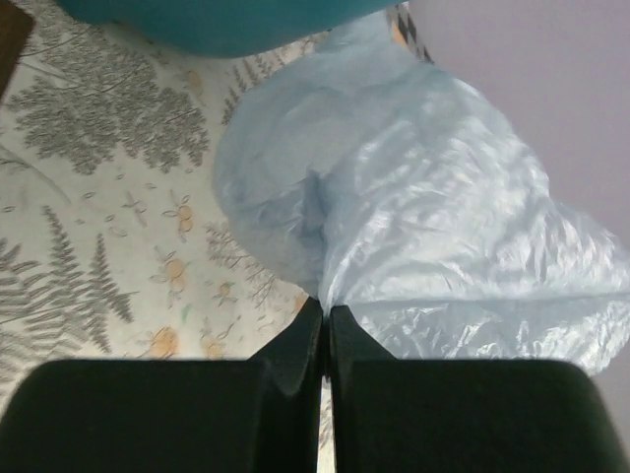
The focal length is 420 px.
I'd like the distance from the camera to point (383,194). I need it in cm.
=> 15.2 centimetres.
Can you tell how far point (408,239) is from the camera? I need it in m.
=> 0.154 metres.
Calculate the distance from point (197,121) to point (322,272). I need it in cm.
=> 19.7 centimetres.
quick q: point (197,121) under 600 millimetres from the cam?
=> Yes.
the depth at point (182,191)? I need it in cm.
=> 27.2 centimetres.
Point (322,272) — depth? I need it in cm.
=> 13.7 centimetres.
